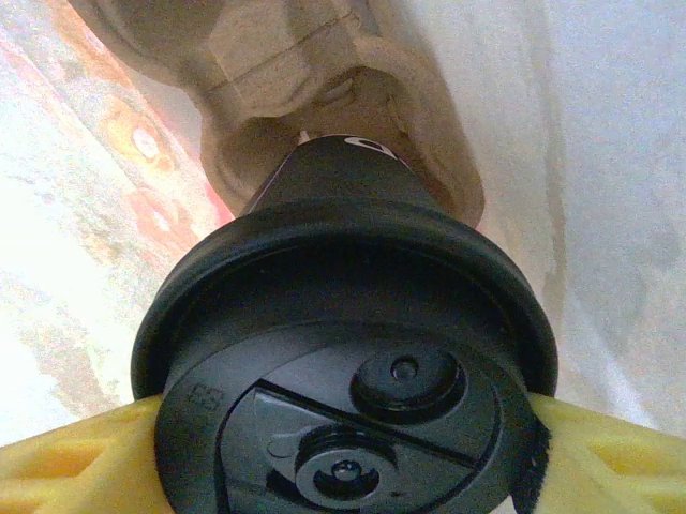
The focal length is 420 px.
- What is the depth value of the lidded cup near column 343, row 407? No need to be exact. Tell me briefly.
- Depth: 7 centimeters.
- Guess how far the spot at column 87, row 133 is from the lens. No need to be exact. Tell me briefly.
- Around 20 centimeters.
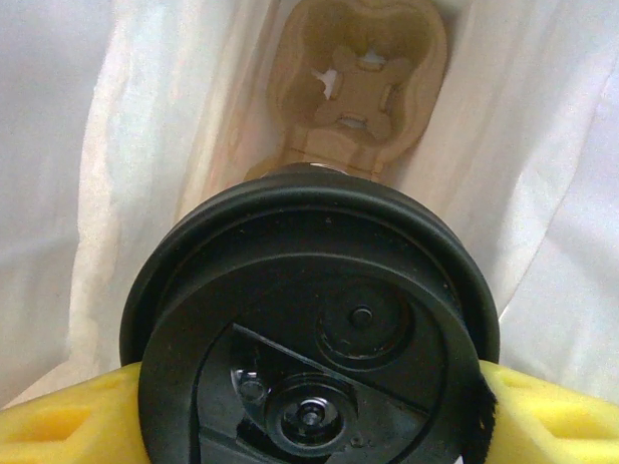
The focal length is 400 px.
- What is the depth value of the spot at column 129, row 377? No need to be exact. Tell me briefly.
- Depth: 8 centimeters.
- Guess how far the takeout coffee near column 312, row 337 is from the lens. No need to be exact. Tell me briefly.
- Around 8 centimeters.
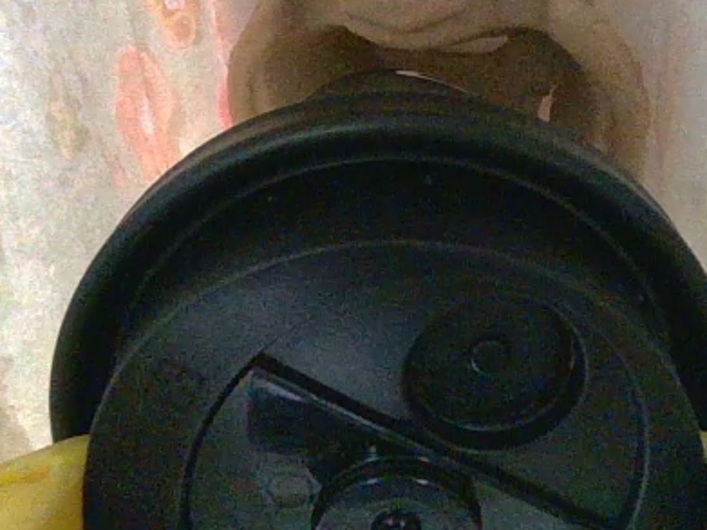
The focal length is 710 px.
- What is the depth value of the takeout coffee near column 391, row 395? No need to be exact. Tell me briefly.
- Depth: 8 centimeters.
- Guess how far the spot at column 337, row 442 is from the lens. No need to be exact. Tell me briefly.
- Around 8 centimeters.
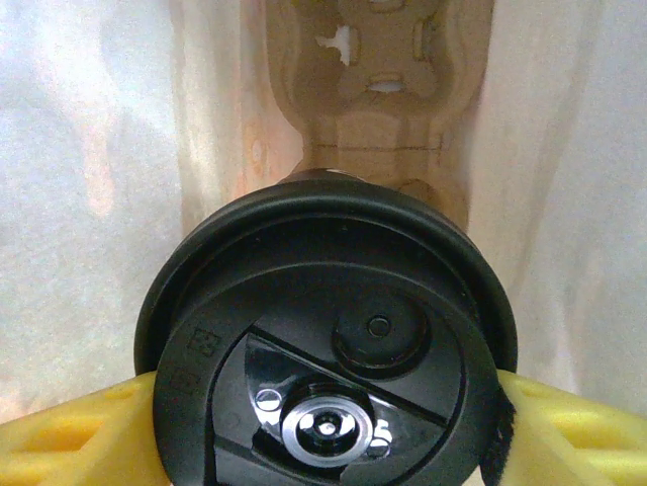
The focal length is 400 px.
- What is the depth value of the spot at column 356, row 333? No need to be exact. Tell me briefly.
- Depth: 8 centimeters.
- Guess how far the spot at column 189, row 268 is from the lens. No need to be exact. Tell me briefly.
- Around 8 centimeters.
